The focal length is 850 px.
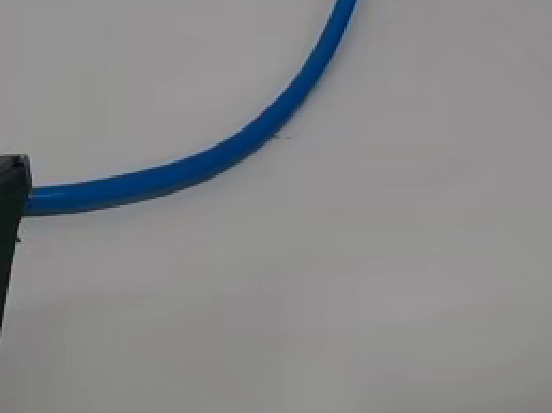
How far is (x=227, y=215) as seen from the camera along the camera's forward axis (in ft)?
0.59

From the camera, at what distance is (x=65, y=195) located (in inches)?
6.44

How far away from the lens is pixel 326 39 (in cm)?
21.4

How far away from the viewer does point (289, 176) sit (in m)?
0.19

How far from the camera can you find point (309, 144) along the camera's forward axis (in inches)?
7.81

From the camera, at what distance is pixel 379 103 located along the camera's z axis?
0.21m

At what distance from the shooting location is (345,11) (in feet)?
0.73

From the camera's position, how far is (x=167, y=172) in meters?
0.18

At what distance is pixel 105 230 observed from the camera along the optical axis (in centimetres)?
16.7
